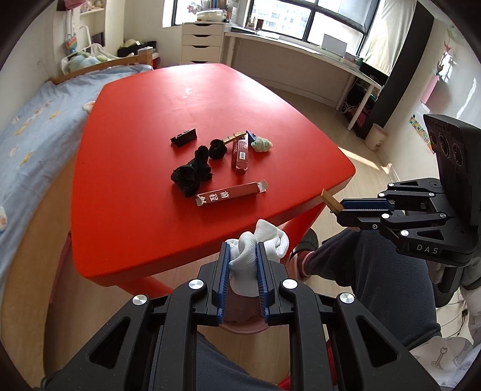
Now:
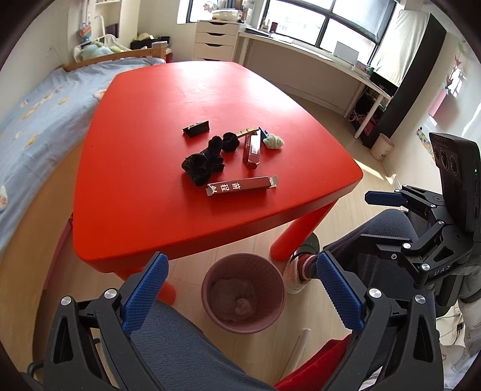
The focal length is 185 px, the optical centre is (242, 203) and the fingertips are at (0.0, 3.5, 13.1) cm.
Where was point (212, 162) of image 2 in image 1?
[200, 173]
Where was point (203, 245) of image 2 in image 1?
[196, 254]
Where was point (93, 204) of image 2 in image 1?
[89, 222]
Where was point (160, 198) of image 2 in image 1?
[152, 212]
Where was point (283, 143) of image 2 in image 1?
[271, 145]
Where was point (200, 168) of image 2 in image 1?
[188, 180]
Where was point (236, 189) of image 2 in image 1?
[224, 198]
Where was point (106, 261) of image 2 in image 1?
[106, 276]
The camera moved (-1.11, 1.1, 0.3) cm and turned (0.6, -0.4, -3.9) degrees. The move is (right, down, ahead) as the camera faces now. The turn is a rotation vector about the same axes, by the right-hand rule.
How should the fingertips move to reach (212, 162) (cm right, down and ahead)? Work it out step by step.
In image 1: (200, 173)
Lens distortion: small
With the camera's turn undone = (200, 173) rotated by (-0.6, 0.4, 3.9) degrees = (203, 172)
Shift in y = 172 - 162 = 10 px
Pixels from centre = 172 - 203 = -31 px
Depth = (focal length * move down - pixels from centre * move ahead) / shift = (185 * 1.1 - (-31) * 0.3) / 10 = (203.5 - (-9.3)) / 10 = 212.8 / 10 = 21.3 cm
Right of the camera = (x - centre x) * depth / focal length = (212 - 242) * 21.3 / 185 = -3.5 cm
Down from the camera = (y - centre y) * depth / focal length = (162 - 203) * 21.3 / 185 = -4.7 cm
From the fingertips = (right, down, depth) - fingertips = (-3.5, -4.7, 21.3) - (0.0, 3.5, 13.1) = (-3.5, -8.2, 8.2) cm
Between the fingers? no
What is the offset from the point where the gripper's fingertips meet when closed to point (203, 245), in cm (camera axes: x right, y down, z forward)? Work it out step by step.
In image 1: (196, 254)
Lens distortion: small
With the camera's turn undone = (196, 254) rotated by (-0.6, 0.4, 3.9) degrees = (194, 253)
Shift in x = 194 - 203 = -9 px, too small to triangulate
Depth by eye ≈ 20.6 cm
Right of the camera ≈ -4.6 cm
Down from the camera ≈ 4.8 cm
From the fingertips = (right, down, depth) - fingertips = (-4.6, 4.8, 20.6) - (0.0, 3.5, 13.1) = (-4.6, 1.3, 7.5) cm
Between the fingers? no
